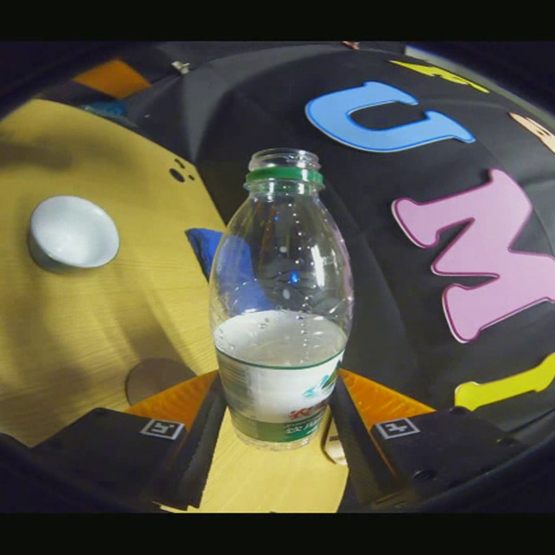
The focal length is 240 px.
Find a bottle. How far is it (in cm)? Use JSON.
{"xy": [281, 297], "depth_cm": 8.7}
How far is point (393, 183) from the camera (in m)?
0.35
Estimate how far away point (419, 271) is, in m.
0.37
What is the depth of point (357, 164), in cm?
36.2
